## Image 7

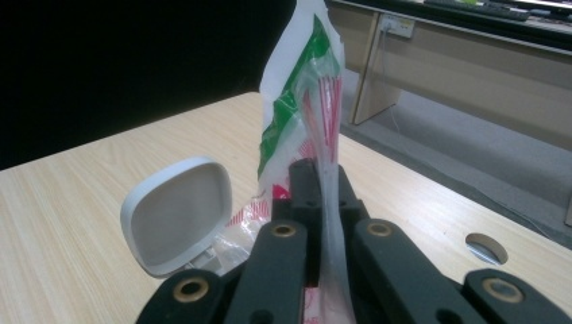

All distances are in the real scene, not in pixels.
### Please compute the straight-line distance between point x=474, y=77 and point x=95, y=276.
169.7 cm

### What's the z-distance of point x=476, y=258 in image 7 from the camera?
36.4 cm

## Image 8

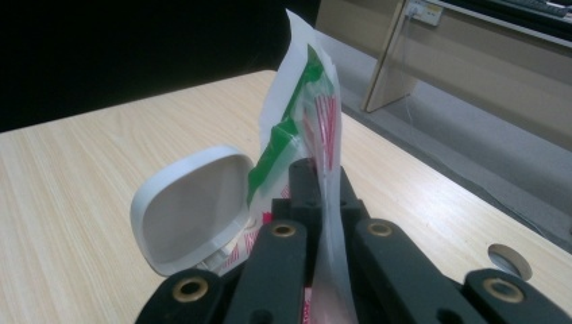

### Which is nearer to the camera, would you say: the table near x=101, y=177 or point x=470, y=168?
The table near x=101, y=177

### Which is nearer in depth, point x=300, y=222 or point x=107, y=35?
Point x=300, y=222

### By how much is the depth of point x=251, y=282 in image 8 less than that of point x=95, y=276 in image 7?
25.1 cm

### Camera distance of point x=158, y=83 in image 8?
59.6 cm

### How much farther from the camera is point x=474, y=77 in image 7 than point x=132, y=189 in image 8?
109.2 cm

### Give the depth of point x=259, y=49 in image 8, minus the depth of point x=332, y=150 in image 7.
64.6 cm

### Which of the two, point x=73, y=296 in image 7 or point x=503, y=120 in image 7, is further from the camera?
Point x=503, y=120 in image 7

